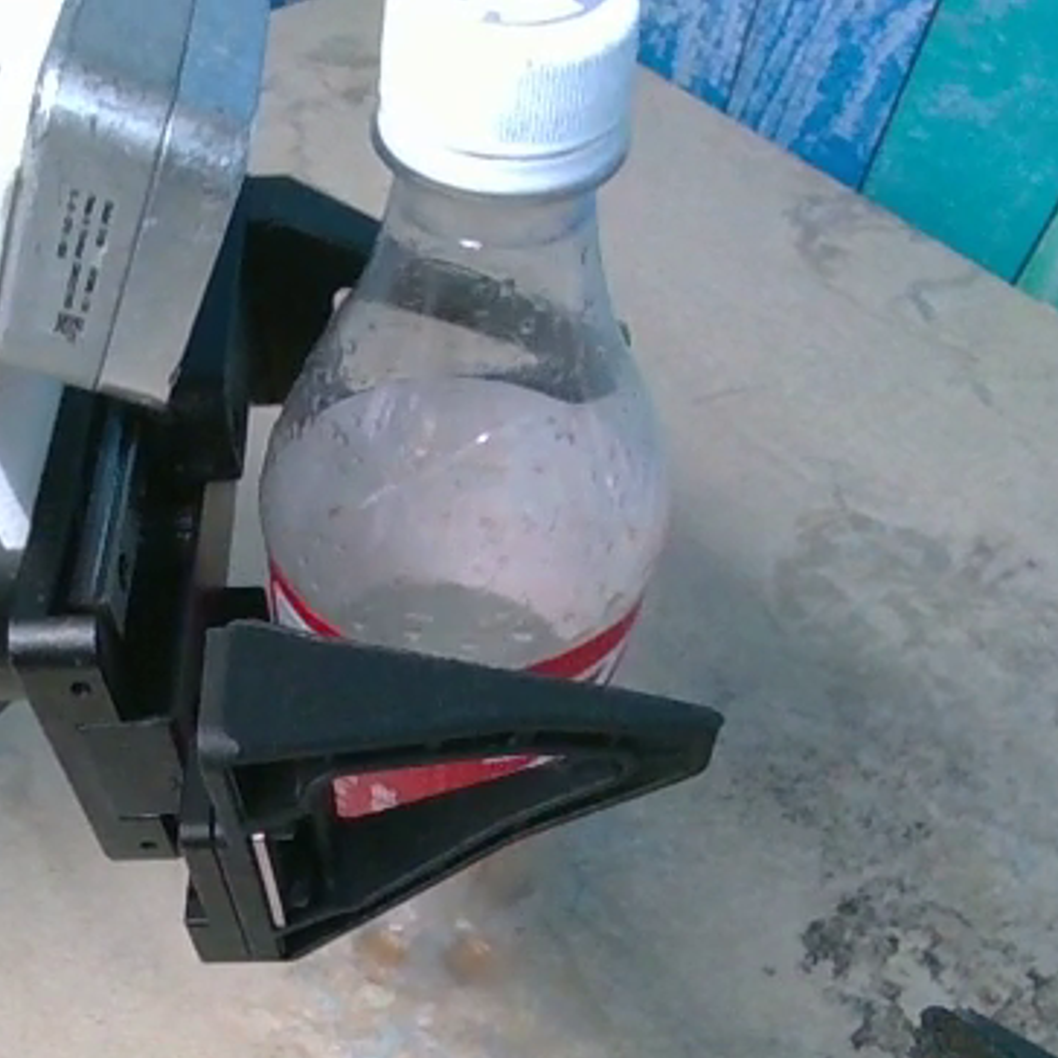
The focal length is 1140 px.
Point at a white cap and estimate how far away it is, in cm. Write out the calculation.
Location: (501, 85)
Edges: (382, 95), (629, 95)
Size in the image = 629 - 382 = 247 px
True size: about 3.0 cm
Distance = focal length * true size / size in the image = 1140 * 3.0 / 247 = 13.8 cm
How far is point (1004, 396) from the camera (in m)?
0.478
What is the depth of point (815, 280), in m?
0.524
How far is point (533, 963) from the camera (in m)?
0.332
